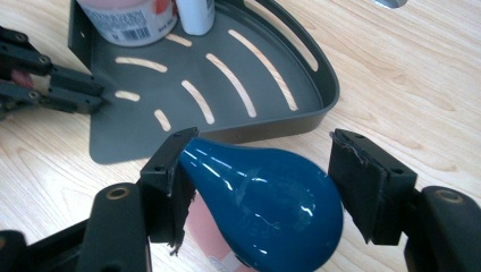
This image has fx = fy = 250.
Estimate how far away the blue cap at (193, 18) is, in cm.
25.8
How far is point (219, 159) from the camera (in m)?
0.081
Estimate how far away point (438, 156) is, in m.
0.227
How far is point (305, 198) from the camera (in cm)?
7.5
